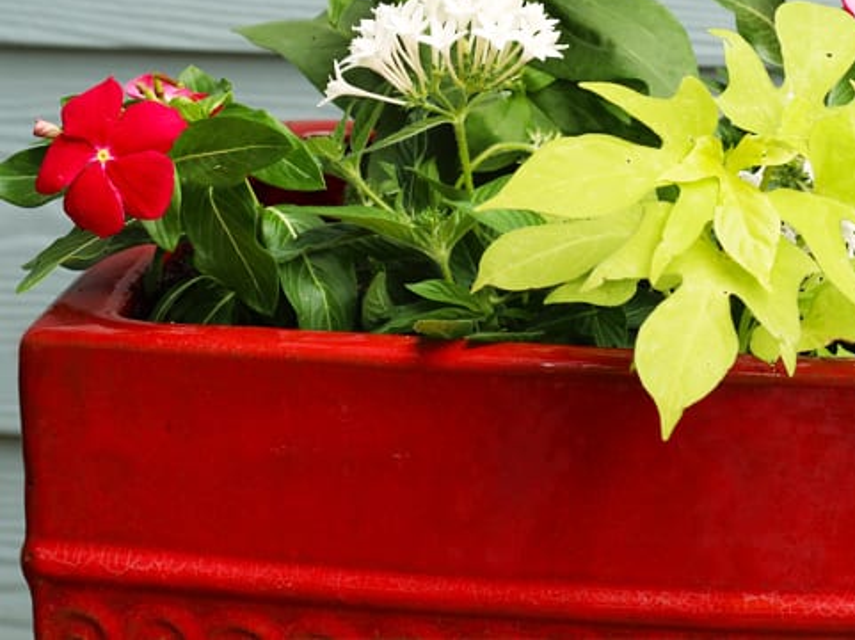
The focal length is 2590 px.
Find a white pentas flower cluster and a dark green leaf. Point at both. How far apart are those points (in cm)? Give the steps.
White pentas flower cluster: at (447, 45), depth ≈ 85.1 cm
Dark green leaf: at (612, 29), depth ≈ 95.6 cm
Difference across the image ≈ 5.8 cm
Depth difference = 95.6 - 85.1 = 10.5 cm
Total distance = √(difference across the image² + depth difference²) = √(5.8² + 10.5²) = 12.0 cm
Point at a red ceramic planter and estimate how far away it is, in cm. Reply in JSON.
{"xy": [527, 480], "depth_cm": 81.1}
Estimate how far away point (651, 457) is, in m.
0.804
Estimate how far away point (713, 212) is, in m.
0.783
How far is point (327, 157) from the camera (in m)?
0.900
